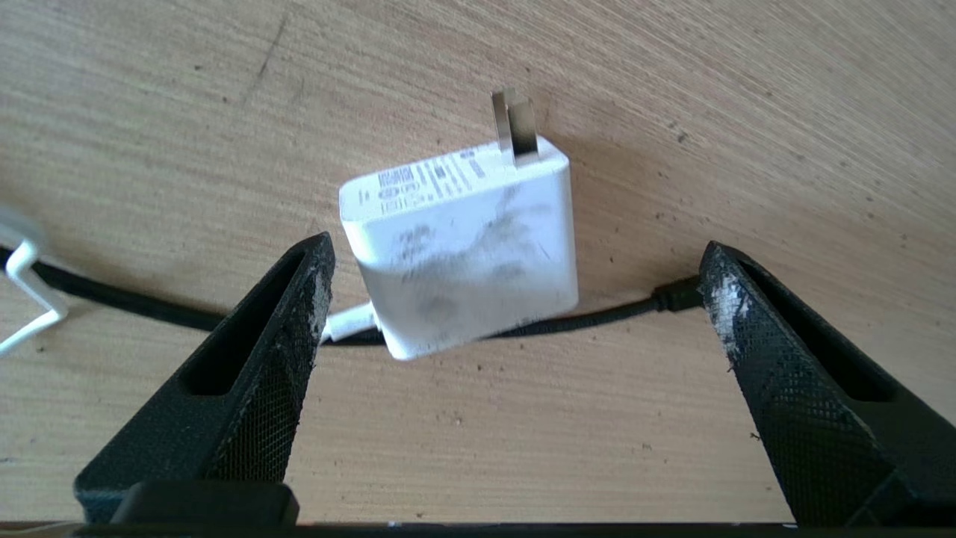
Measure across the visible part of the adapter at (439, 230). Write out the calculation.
True span ≈ 5.5 cm
Edge pixels: (355, 256), (570, 191)
Apparent span = √((570 - 355)² + (256 - 191)²) = 225 px
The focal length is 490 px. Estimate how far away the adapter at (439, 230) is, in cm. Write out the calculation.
Distance = focal length · true span / apparent span = 490 · 5.5 / 225 = 12.0 cm
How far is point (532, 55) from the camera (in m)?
0.14
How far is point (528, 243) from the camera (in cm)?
12.4
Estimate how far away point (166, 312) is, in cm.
14.3
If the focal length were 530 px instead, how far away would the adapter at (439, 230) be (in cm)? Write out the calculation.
Distance = focal length · true span / apparent span = 530 · 5.5 / 225 = 13.0 cm
